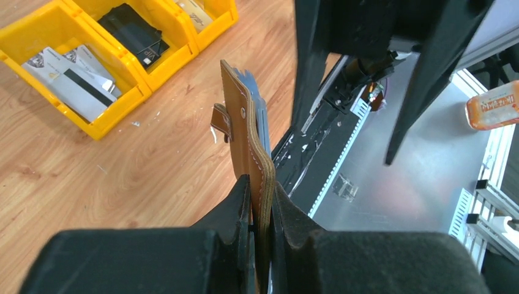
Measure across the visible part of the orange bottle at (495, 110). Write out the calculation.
Real size ≈ 10.0 cm
Edges: (490, 90), (499, 126)
Size in the image = √((499 − 490)² + (126 − 90)²) = 37 px
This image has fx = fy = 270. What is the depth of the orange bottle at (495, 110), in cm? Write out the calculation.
Distance = focal length × real size ÷ size in the image = 270 × 10.0 ÷ 37 = 73.0 cm
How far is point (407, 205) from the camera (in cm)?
62.3
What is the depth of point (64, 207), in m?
0.401
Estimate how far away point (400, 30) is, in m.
0.168
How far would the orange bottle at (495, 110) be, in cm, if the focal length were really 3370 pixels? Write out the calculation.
Distance = focal length × real size ÷ size in the image = 3370 × 10.0 ÷ 37 = 910.8 cm
